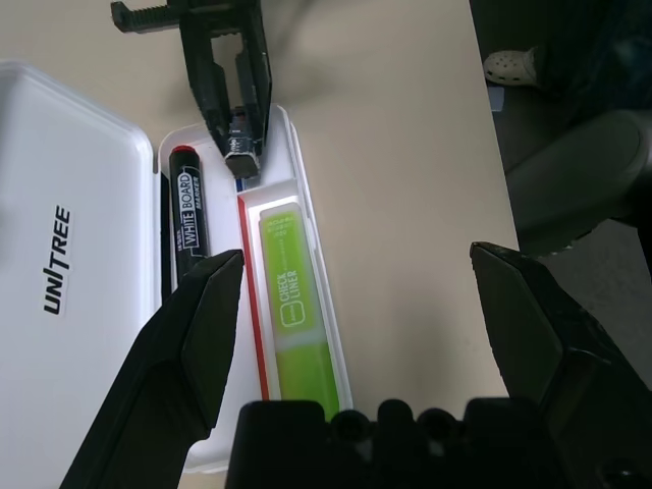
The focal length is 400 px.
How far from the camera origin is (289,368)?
0.191 metres

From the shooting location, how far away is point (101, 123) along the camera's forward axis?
22.2cm

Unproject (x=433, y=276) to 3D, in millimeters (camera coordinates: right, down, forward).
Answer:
(54, 15, 206)

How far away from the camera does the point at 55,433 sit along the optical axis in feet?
0.548

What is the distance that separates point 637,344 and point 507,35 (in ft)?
3.059

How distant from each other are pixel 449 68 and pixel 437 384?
0.645 feet

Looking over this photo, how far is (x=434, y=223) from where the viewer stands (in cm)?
21.7

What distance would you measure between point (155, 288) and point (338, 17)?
9.22 inches

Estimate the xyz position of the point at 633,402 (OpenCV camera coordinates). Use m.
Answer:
(0.049, 0.025, 0.064)

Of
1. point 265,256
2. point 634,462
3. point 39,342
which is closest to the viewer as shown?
point 634,462

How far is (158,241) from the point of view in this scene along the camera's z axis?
22.5cm

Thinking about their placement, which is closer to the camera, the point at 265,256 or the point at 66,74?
the point at 265,256

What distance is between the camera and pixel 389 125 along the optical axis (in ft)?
0.818

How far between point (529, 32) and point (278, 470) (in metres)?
1.456

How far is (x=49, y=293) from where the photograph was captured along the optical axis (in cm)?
17.9

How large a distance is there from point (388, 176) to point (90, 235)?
163 mm

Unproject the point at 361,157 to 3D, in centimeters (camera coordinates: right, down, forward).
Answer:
(2.0, -5.5, 24.4)

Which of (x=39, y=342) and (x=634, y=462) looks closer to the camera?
(x=634, y=462)

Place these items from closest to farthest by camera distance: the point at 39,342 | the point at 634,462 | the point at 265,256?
the point at 634,462
the point at 39,342
the point at 265,256

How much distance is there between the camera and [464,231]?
21.3 centimetres

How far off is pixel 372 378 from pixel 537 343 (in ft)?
0.389

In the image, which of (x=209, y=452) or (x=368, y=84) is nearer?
(x=209, y=452)

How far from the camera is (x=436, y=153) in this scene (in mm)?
235
